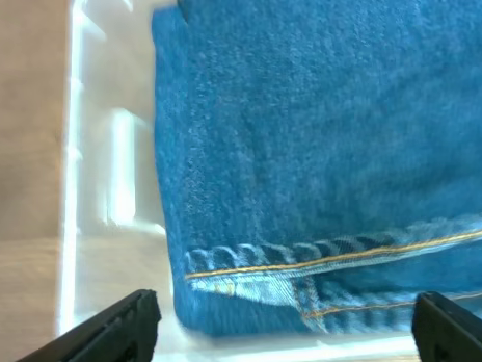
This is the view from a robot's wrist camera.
> Test item: indicate whether the container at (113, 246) is located left or right of the gripper.
Left
> What is the distance between the camera and the container?
249 mm
